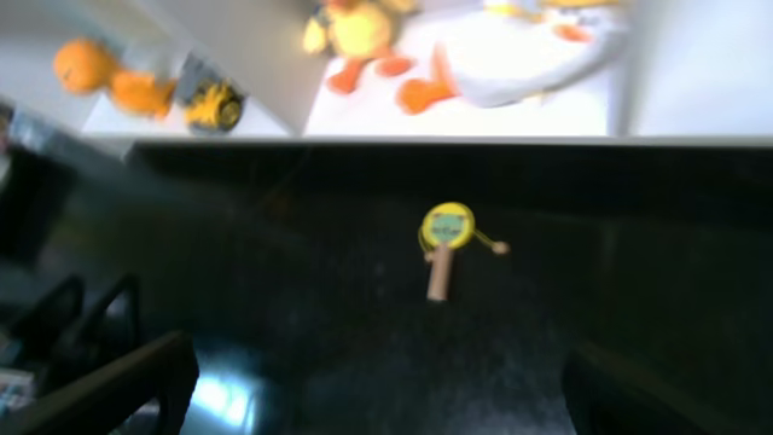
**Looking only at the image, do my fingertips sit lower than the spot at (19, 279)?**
Yes

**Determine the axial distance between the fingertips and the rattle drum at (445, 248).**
About 26.5 cm

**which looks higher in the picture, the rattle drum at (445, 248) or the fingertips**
The rattle drum at (445, 248)

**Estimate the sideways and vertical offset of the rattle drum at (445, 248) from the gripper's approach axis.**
Right 5.5 cm, then down 13.8 cm

